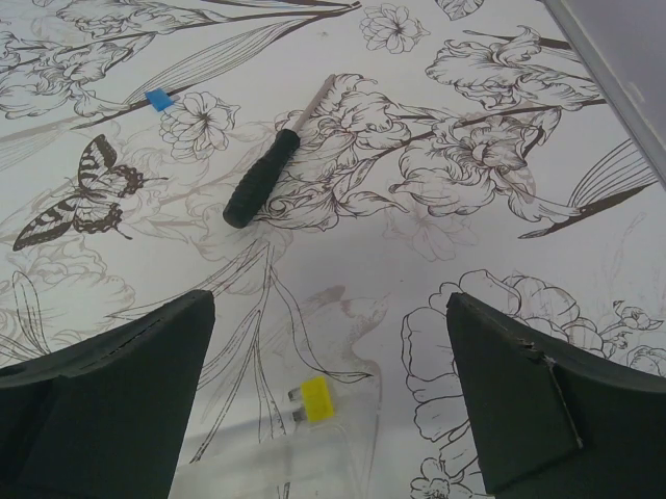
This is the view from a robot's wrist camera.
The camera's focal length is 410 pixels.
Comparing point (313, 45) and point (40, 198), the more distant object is point (313, 45).
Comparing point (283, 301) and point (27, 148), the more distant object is point (27, 148).
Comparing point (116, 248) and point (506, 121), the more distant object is point (506, 121).
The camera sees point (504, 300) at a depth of 22 cm.
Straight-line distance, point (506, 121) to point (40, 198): 31 cm.
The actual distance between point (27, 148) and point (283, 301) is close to 21 cm.
